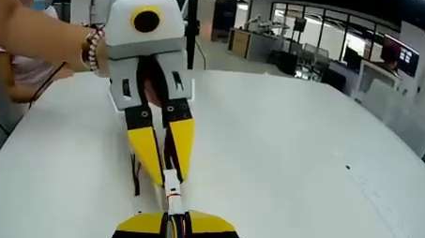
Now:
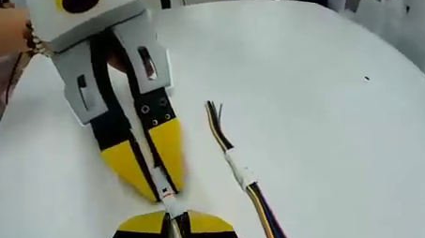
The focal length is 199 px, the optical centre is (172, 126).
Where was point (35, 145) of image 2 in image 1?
[48, 155]
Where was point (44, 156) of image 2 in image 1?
[54, 166]
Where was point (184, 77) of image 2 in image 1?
hidden
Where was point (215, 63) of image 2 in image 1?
[211, 132]
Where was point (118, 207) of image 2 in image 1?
[103, 221]
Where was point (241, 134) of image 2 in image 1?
[211, 194]
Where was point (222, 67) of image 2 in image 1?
[216, 137]
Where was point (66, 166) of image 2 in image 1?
[70, 180]
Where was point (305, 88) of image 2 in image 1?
[281, 167]
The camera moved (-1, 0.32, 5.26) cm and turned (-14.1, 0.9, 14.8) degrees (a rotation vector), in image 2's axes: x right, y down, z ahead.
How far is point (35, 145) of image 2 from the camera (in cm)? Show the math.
Same point in image 1: (48, 155)
Lens distortion: too large to triangulate
Depth by eye: about 18.9 cm
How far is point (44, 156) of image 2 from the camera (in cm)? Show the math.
Same point in image 1: (54, 166)
Lens distortion: too large to triangulate
Depth by eye: about 17.7 cm
